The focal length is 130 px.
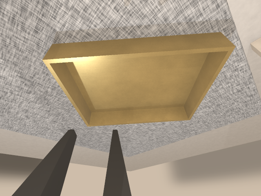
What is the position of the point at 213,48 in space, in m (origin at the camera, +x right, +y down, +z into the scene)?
(0.102, -0.061, 0.161)

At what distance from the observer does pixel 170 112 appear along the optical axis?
0.312 meters

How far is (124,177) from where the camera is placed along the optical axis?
0.079 m

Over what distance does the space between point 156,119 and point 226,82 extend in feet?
0.531

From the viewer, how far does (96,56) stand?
0.163 meters

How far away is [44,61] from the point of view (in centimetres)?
16.5

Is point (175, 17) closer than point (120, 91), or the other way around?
point (175, 17)

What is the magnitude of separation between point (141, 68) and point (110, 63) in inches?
2.07

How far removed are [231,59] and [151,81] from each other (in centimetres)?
13.8

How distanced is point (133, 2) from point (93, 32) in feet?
0.207

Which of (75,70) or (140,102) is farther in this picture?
(140,102)

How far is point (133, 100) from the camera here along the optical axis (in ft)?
0.963

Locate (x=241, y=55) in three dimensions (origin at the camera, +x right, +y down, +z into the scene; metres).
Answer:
(0.185, -0.070, 0.217)

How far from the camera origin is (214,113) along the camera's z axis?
14.20 inches

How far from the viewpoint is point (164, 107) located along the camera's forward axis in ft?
1.053

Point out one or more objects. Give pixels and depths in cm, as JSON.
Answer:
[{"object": "tray", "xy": [138, 77], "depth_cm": 24.0}]

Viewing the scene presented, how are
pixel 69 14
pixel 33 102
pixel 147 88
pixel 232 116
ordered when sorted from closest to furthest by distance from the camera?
pixel 69 14 < pixel 147 88 < pixel 33 102 < pixel 232 116

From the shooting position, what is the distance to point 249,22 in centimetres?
106.0
